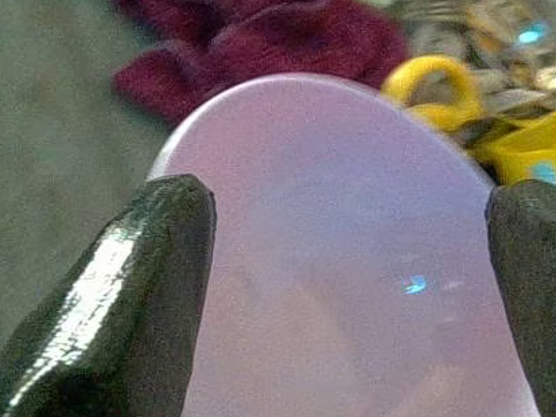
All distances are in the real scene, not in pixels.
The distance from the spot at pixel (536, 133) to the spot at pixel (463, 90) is 5.4cm.
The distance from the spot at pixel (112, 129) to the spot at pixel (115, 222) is 12.8cm.
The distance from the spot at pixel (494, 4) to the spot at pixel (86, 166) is 32.1cm.
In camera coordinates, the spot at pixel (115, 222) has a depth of 8.0cm.
